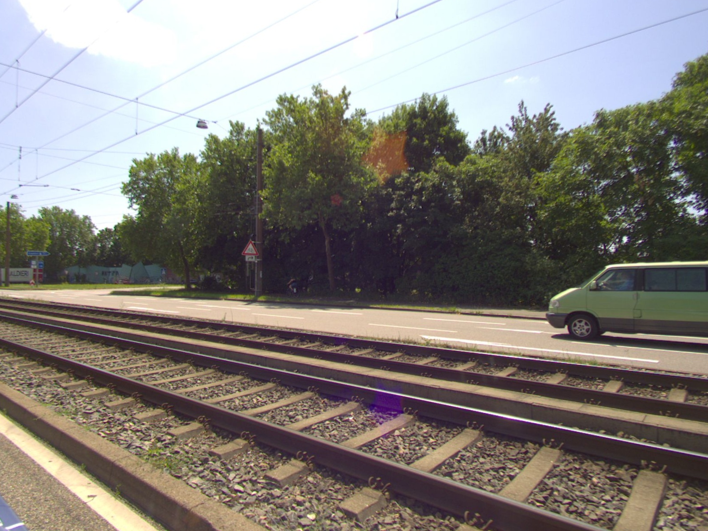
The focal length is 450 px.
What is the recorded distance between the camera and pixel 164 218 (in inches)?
1786

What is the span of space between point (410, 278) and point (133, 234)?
31.0 metres

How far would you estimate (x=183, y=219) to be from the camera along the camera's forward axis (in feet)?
132

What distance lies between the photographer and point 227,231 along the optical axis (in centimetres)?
4350

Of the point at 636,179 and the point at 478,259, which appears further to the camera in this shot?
the point at 478,259

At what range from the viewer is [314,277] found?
3662 centimetres

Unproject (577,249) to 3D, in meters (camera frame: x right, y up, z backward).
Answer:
(10.40, 0.75, -21.45)

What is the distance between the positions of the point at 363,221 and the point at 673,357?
22858mm

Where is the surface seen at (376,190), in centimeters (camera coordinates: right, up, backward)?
(141, 455, -2820)

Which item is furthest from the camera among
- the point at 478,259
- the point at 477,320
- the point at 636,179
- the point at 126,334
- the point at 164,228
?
the point at 164,228

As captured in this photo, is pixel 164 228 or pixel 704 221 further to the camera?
pixel 164 228

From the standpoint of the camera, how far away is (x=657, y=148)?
18.5m

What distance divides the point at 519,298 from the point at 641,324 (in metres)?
12.3

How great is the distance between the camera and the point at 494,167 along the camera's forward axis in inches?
1013

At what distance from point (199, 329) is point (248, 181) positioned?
30597mm

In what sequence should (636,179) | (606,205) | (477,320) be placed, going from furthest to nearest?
1. (606,205)
2. (636,179)
3. (477,320)

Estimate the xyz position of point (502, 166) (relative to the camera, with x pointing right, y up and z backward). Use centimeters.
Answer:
(844, 548, -2603)

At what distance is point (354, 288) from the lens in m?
36.8

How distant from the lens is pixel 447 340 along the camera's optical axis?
10464 mm

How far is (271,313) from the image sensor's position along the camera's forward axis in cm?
1893

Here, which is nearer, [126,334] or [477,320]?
[126,334]

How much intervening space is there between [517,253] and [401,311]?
665 centimetres

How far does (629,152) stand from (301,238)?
29.2 metres
